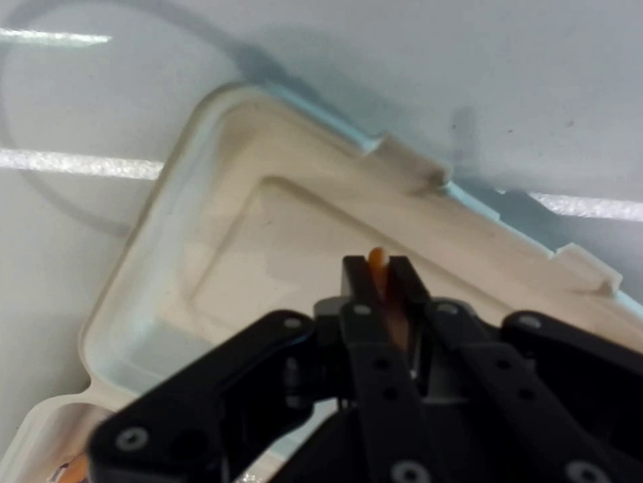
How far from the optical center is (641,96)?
19.5 centimetres

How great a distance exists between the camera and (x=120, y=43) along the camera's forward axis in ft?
0.584

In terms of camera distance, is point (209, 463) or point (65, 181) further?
point (65, 181)

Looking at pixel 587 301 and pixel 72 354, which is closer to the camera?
pixel 587 301

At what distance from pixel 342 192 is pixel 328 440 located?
0.415ft

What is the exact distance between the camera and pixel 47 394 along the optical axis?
0.259 metres

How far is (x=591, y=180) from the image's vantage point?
21.0 centimetres

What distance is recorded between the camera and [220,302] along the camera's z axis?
22.6cm

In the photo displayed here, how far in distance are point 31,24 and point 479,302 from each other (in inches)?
8.48

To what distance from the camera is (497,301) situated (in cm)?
23.0

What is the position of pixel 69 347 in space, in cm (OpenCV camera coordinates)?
(-13.0, 5.4, 24.4)

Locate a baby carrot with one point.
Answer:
[380, 269]

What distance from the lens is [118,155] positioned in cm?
19.8

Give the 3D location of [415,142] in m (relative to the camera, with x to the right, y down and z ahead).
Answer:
(0.037, -0.039, 0.199)

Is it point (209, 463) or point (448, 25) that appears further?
point (448, 25)

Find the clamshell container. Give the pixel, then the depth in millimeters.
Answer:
[281,255], 216 millimeters

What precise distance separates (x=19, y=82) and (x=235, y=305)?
0.128 meters

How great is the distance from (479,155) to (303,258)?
8.4 centimetres

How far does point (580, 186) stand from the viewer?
0.692ft
